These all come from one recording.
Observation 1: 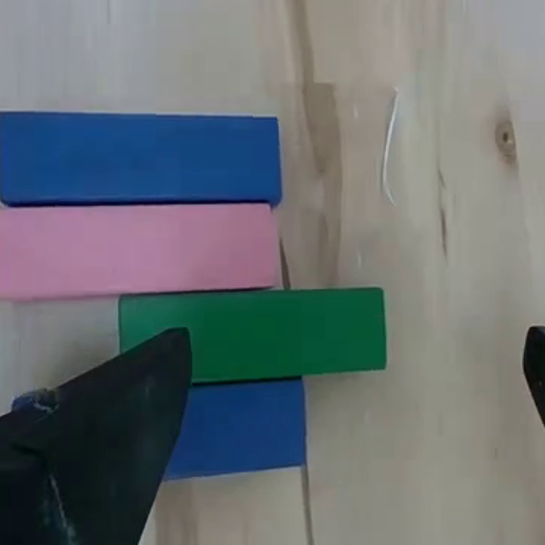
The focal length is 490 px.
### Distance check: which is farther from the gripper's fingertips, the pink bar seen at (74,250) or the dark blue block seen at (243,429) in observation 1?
The pink bar.

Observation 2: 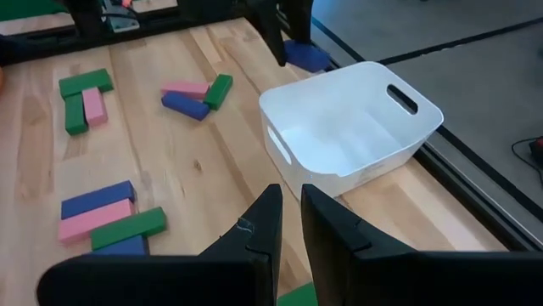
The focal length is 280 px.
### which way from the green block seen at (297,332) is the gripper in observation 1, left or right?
Right.

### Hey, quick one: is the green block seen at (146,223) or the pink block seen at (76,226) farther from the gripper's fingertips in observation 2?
The pink block.

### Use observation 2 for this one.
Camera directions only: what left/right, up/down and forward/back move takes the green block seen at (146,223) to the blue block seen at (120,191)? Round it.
4 cm to the left, then 3 cm up, then 3 cm forward.

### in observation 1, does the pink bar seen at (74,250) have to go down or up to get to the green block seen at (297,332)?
Down.

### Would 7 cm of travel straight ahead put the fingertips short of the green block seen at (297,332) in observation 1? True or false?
False.

